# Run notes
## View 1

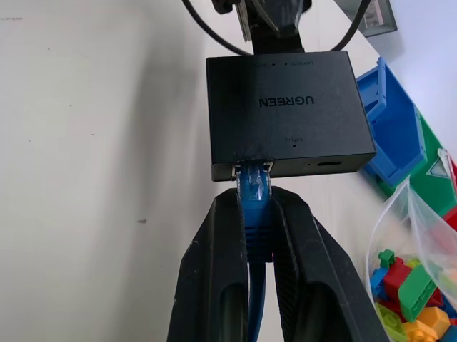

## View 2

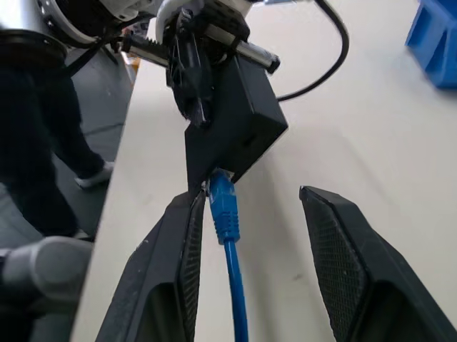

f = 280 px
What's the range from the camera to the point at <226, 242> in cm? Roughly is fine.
11
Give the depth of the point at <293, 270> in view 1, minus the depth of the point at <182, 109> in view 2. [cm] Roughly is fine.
-9
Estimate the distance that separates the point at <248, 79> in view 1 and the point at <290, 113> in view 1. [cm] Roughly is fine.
2
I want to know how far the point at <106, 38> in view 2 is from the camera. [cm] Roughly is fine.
25
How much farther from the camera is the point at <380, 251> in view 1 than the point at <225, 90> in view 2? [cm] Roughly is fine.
19
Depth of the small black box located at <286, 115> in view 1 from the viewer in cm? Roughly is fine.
11
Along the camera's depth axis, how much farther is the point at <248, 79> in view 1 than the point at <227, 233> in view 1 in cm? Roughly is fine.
5
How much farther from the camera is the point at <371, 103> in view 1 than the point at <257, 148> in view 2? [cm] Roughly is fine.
25
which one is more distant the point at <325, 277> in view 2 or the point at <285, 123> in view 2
point at <285, 123> in view 2
